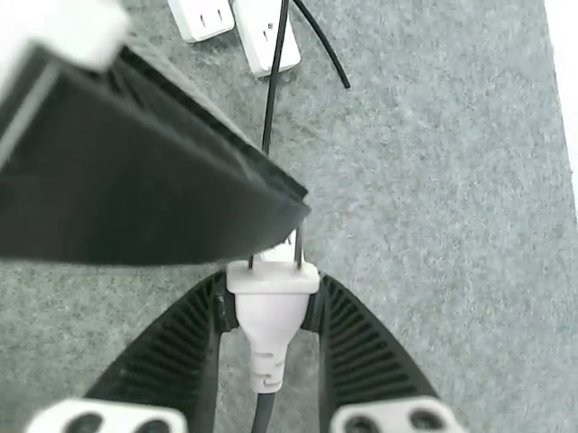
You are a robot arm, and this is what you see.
the plug at (269, 302) range from camera:
12.3cm
the point at (329, 365) depth estimate:
9.5cm
the point at (220, 406) vs the point at (327, 320) depth delta:
15.3cm
line length the plug at (269, 302) to the point at (329, 365):
3.3cm
the point at (216, 310) z-depth:
11.6cm
